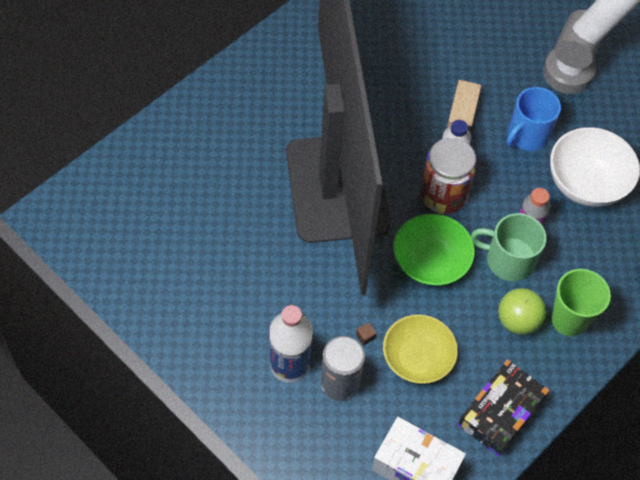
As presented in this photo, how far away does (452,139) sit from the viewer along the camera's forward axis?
205.7cm

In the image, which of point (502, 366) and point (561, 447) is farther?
point (561, 447)

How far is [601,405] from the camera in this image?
2636mm

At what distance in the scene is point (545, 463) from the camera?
101.00 inches

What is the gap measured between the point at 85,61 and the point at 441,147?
1.335m

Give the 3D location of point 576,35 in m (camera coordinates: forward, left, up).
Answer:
(2.158, -0.471, 0.376)

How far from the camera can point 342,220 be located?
6.910 ft

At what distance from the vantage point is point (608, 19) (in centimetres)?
208.8

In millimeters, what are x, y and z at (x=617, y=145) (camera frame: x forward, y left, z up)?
(2158, -546, 174)

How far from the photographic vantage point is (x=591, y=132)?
2161 mm

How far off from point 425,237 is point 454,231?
53 mm

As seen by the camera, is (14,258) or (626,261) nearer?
(14,258)

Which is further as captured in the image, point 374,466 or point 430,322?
point 430,322

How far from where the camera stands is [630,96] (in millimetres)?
2275

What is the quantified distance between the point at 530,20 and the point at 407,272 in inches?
25.94

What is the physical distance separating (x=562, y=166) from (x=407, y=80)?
13.55 inches

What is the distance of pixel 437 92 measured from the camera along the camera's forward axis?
2.264 metres
